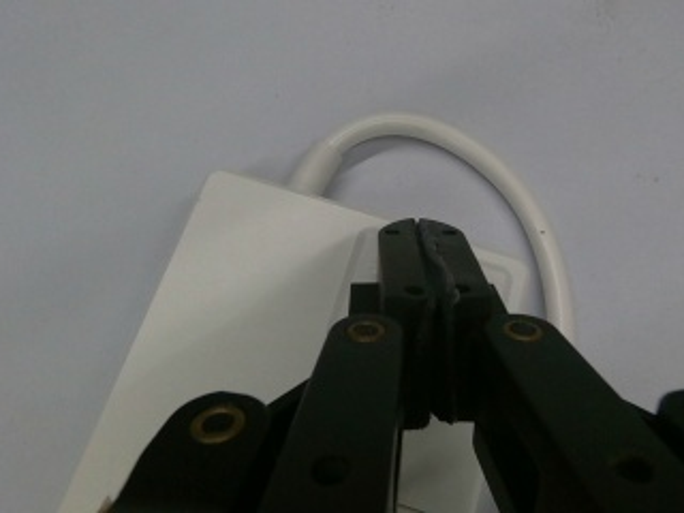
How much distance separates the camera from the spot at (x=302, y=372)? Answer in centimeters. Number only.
11

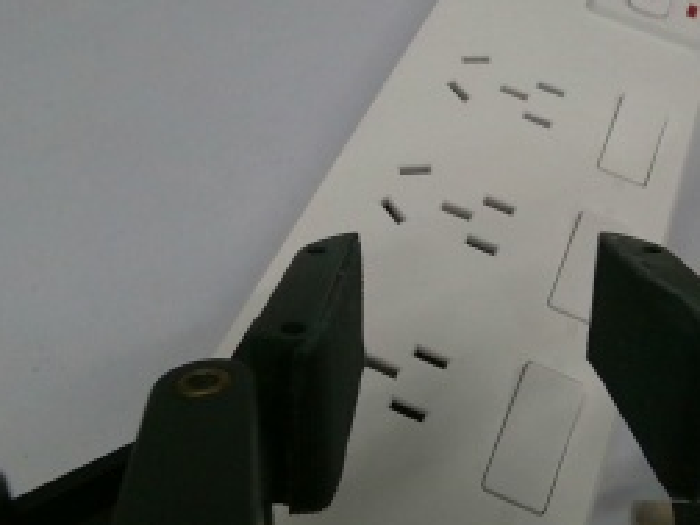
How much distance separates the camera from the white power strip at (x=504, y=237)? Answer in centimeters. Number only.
14

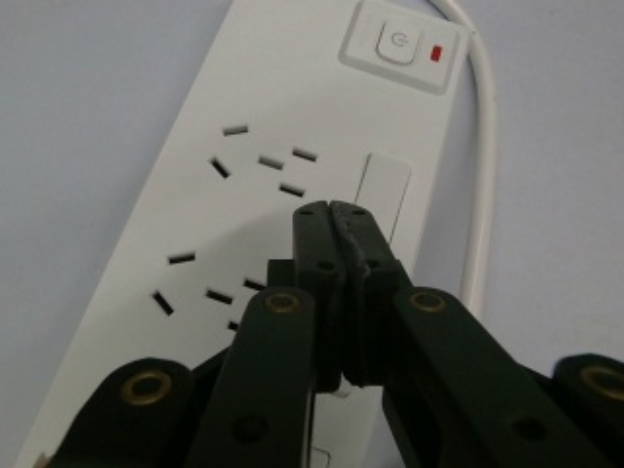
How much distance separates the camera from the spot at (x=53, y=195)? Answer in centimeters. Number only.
15

